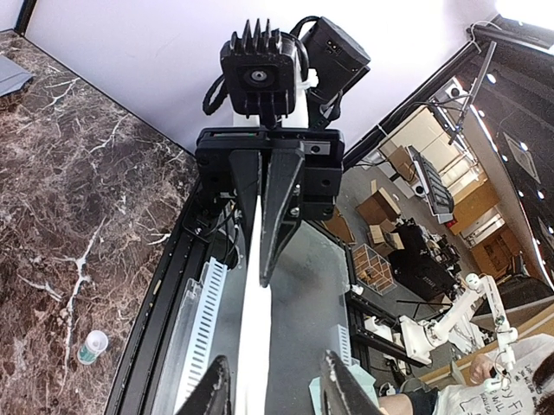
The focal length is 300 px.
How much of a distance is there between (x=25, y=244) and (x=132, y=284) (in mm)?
177

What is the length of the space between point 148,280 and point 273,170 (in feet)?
1.16

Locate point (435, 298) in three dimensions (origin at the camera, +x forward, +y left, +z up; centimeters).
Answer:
(347.6, -225.3, -122.4)

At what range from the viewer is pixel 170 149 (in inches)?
26.90

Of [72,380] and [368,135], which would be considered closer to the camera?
[72,380]

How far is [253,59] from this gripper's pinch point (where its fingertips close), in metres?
0.13

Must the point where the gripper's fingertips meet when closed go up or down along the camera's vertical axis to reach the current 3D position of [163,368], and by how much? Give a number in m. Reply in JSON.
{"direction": "down", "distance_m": 0.171}

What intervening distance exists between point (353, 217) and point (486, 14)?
10.038 ft

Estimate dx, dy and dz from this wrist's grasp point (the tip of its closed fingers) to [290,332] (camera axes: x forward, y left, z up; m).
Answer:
(0.478, -0.040, -0.199)

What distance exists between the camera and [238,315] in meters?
0.52

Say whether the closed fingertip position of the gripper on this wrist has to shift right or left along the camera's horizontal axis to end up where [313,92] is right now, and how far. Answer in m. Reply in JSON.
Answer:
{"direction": "right", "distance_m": 0.034}

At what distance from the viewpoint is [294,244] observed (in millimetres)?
786

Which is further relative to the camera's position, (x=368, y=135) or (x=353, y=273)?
(x=353, y=273)

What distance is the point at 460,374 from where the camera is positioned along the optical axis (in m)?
1.26

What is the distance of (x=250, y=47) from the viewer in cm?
12.6

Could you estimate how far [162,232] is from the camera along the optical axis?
1.700 feet

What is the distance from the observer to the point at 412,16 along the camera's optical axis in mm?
537

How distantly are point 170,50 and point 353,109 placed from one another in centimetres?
47.7

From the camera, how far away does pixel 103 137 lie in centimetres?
54.5

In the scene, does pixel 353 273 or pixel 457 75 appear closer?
pixel 457 75

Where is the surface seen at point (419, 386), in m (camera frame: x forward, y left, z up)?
(1.214, -0.776, -0.926)

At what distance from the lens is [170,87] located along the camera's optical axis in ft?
2.26

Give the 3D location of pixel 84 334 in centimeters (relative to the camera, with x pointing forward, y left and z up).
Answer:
(31.3, 24.3, -16.5)

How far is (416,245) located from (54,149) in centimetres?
356.8

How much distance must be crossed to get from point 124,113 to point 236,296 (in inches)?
19.71

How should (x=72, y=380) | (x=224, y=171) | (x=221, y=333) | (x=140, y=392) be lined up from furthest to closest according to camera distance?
(x=221, y=333) > (x=140, y=392) > (x=72, y=380) > (x=224, y=171)

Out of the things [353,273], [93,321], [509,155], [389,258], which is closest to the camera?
[93,321]
